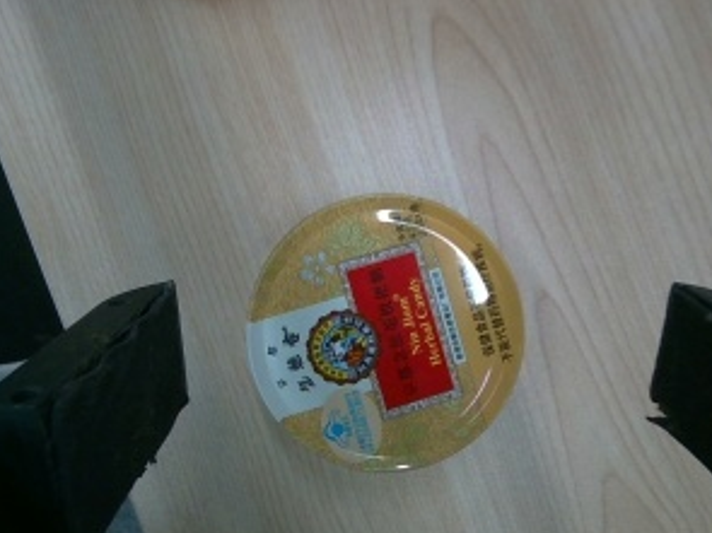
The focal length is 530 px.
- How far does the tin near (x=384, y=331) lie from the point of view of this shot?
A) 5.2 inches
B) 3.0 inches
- A) 5.2 inches
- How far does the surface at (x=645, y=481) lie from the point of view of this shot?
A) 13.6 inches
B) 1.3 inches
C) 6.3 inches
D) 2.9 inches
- C) 6.3 inches
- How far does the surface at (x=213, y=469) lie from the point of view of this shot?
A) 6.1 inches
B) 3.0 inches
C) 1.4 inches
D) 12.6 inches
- A) 6.1 inches
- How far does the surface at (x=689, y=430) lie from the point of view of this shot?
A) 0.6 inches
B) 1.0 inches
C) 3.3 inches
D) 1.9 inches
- C) 3.3 inches
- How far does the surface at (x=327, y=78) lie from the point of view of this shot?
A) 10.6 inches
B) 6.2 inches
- B) 6.2 inches
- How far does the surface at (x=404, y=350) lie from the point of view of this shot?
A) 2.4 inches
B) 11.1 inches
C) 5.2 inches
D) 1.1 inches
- C) 5.2 inches
